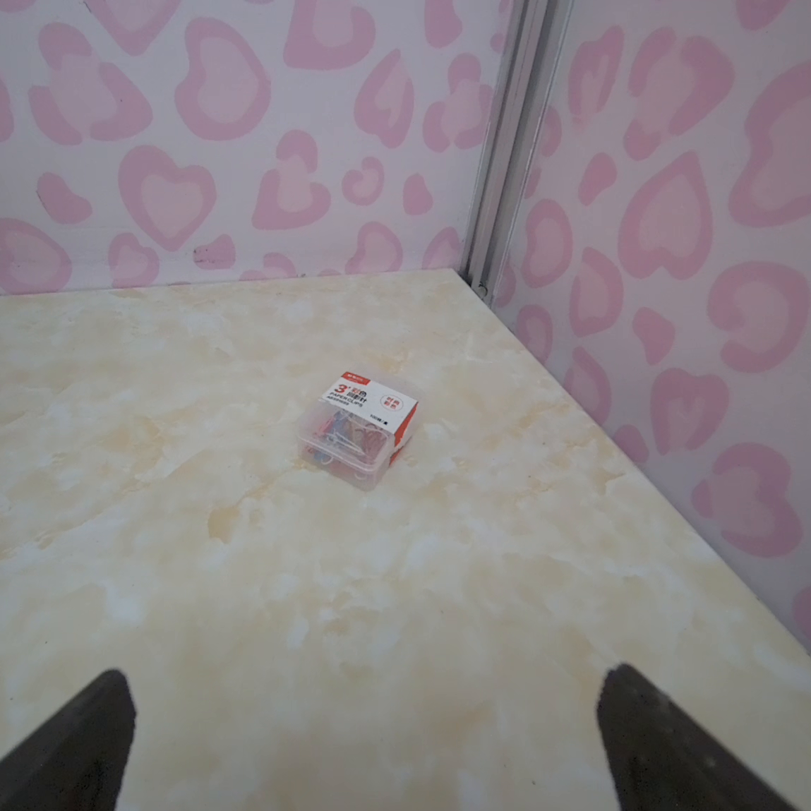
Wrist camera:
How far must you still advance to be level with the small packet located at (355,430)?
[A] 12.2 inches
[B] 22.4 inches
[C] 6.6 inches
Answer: C
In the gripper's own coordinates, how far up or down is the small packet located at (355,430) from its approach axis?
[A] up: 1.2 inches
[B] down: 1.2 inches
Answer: B
